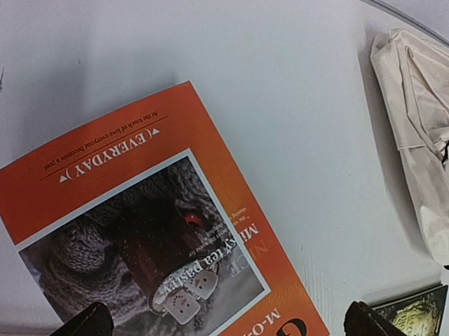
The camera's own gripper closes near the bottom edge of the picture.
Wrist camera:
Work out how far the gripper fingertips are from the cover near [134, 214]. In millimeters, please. 115 millimetres away.
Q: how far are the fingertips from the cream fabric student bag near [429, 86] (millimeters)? About 442 millimetres straight-line.
